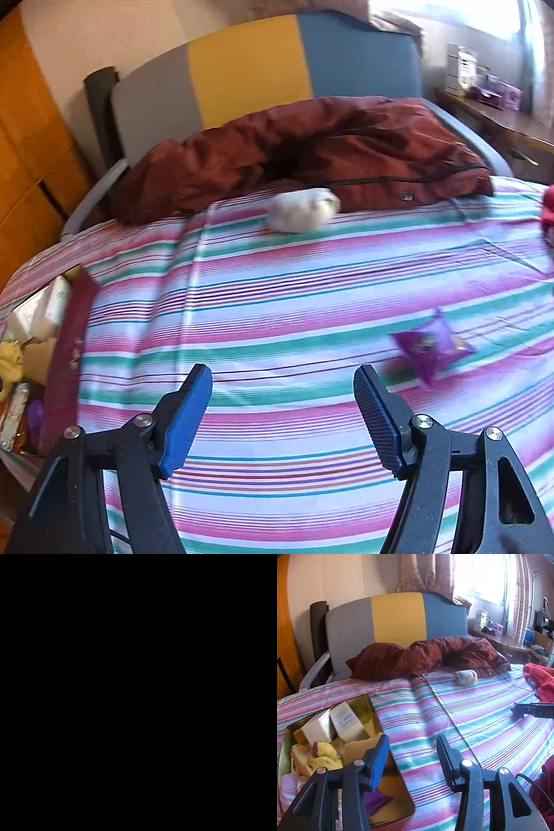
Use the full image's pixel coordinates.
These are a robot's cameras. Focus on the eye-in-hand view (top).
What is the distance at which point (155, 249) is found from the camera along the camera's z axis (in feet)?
1.146

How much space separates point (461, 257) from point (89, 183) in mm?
1603

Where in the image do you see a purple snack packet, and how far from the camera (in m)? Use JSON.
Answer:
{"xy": [433, 345], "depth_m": 0.168}

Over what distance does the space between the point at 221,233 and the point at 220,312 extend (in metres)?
0.121

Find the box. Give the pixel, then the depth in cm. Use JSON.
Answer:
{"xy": [71, 341], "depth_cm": 23.4}

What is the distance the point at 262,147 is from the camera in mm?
339

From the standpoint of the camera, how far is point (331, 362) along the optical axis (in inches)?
7.93

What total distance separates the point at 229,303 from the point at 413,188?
0.875 ft

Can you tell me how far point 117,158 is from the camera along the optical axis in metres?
0.898

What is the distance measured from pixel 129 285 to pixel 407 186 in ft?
1.258

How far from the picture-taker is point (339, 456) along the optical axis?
151 mm

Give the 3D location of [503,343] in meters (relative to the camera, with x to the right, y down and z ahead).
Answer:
(0.211, 0.056, 0.171)

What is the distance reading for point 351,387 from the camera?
18.4 cm

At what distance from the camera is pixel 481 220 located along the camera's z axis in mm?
266

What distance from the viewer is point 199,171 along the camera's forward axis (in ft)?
1.052

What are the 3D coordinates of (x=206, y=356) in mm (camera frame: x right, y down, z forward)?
(-64, 71, 224)

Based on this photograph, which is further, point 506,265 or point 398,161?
point 398,161

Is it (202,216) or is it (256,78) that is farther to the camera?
(256,78)

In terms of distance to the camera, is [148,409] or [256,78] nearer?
[148,409]
